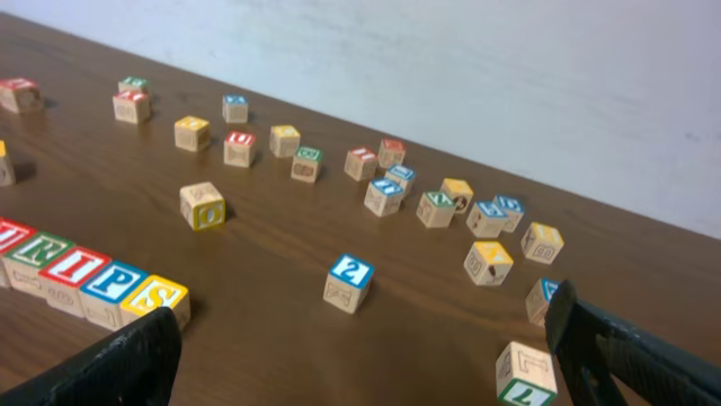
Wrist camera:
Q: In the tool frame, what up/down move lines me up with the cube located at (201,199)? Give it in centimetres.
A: Down 6.1 cm.
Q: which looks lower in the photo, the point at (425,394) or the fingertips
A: The point at (425,394).
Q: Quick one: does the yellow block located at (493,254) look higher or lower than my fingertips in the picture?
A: Higher.
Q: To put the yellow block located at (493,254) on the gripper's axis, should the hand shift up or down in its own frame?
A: Down.
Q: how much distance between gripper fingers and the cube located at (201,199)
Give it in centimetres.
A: 27.1 cm.
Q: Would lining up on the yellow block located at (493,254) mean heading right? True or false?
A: True.
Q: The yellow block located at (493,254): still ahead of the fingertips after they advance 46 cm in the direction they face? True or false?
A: False.
